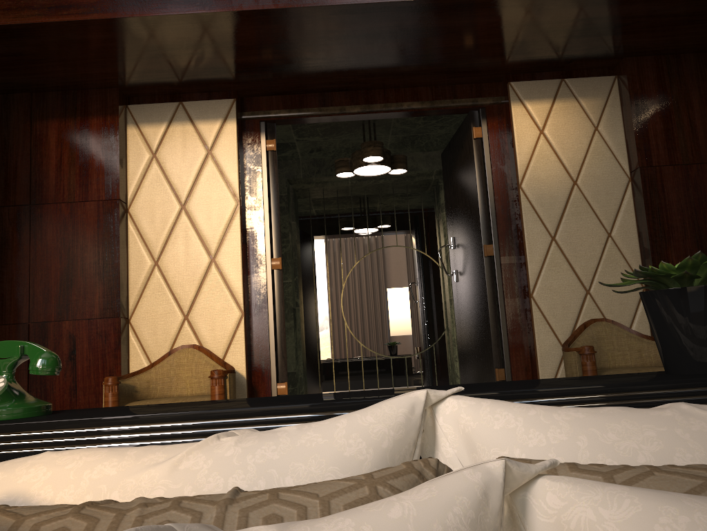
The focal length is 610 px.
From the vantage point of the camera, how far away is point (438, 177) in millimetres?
5053

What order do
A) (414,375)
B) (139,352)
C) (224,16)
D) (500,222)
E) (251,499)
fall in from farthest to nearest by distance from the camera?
(414,375) → (500,222) → (139,352) → (224,16) → (251,499)

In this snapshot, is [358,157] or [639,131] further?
[358,157]

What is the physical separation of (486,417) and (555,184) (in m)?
2.75

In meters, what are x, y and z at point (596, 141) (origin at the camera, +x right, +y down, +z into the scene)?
(1.31, -0.67, 3.30)

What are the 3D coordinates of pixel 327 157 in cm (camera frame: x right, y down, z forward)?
(-21, -87, 494)

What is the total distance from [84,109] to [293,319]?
86.4 inches

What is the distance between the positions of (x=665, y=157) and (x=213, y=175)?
238 centimetres

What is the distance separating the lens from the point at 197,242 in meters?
3.22

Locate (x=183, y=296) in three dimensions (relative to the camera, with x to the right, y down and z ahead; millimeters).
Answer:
(-885, 160, 3182)

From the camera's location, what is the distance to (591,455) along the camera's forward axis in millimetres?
657

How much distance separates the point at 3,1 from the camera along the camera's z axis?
8.60ft

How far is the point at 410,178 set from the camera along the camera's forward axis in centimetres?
505

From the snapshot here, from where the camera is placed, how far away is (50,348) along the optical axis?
3056 millimetres

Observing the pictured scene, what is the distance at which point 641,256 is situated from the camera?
3.23 metres

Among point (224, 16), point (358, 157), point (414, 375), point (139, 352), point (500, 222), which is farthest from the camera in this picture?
point (414, 375)

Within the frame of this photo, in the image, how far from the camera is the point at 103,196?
3166 millimetres

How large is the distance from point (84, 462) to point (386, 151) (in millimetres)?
3609

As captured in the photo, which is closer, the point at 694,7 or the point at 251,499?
the point at 251,499

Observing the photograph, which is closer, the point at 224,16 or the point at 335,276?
the point at 224,16

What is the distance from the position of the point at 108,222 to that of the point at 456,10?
199 centimetres

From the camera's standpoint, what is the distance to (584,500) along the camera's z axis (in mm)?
362

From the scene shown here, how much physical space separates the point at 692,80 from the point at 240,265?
2588mm
